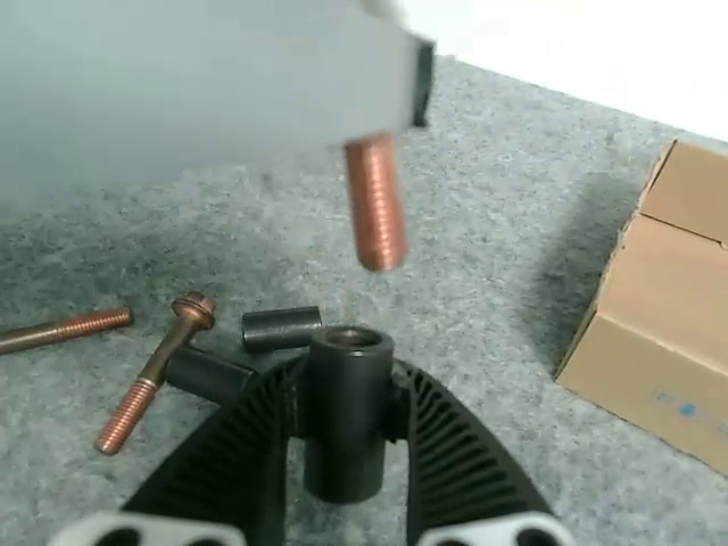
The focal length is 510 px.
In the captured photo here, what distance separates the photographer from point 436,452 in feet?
0.305

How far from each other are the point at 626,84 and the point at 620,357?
0.287m

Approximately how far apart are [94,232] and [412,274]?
169mm

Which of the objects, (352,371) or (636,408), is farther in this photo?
(636,408)

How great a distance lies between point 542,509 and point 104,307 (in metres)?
0.222

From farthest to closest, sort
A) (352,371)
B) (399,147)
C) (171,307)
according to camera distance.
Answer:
(399,147), (171,307), (352,371)

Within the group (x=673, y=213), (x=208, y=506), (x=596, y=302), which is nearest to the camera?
(x=208, y=506)

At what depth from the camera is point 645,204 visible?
0.309 meters

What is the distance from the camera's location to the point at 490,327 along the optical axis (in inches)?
9.76

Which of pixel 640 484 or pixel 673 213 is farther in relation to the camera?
pixel 673 213

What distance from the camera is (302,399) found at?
11.4 centimetres

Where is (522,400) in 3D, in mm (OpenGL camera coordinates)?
(62, -55, -221)

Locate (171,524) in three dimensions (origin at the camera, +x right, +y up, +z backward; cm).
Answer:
(-2.8, -3.4, -7.1)

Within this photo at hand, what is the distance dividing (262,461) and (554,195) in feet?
0.928

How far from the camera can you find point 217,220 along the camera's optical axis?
286 millimetres

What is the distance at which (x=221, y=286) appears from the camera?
0.831ft

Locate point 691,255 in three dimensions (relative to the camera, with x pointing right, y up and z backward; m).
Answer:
(0.178, 0.010, -0.293)

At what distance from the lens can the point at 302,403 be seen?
4.50 inches

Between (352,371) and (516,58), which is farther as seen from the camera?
(516,58)

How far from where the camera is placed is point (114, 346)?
22.7 centimetres

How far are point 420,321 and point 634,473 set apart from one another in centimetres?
10.7

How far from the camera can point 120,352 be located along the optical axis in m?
0.225

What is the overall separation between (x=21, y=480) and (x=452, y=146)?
29.8cm
